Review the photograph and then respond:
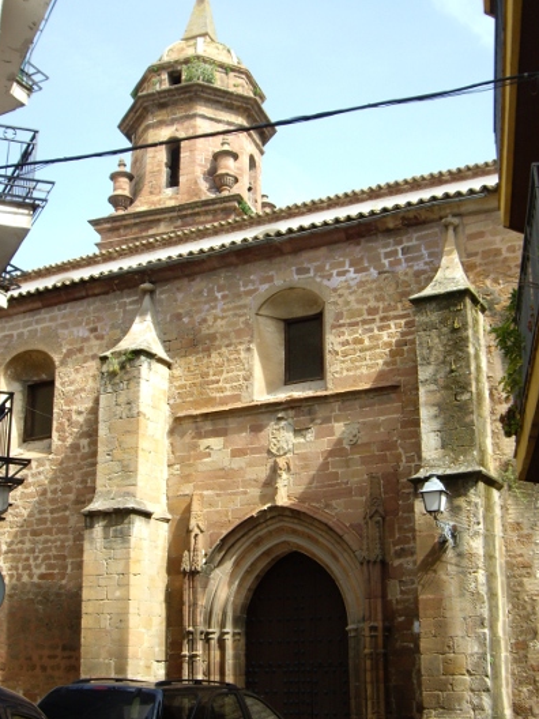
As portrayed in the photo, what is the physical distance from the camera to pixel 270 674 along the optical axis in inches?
555

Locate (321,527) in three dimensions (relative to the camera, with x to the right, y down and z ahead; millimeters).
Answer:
(728, 2336, 13838)

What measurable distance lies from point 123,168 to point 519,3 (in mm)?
22107

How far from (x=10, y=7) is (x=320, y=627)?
9.33 meters

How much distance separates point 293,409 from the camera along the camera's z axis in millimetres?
14718

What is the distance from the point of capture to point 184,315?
641 inches

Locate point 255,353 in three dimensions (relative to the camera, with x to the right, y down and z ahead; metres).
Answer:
(-0.22, -0.09, 15.41)

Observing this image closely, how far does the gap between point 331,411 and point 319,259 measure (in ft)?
8.18

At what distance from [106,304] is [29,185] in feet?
17.3

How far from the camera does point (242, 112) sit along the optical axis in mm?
27187

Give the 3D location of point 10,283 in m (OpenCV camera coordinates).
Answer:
(-3.62, -1.05, 14.03)

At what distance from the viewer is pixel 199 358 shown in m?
15.8

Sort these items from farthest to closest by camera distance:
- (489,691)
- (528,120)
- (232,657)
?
(232,657)
(489,691)
(528,120)

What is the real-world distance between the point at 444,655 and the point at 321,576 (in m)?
2.96

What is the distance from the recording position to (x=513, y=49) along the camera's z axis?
7.22m

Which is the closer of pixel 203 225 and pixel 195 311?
pixel 195 311

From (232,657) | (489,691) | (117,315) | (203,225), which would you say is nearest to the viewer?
(489,691)

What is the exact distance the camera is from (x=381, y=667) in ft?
41.9

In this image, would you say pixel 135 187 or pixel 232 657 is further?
pixel 135 187

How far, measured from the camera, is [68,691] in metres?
7.39

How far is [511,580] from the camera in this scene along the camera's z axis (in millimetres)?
12646

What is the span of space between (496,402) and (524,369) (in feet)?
20.2

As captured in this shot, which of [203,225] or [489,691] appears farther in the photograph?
[203,225]
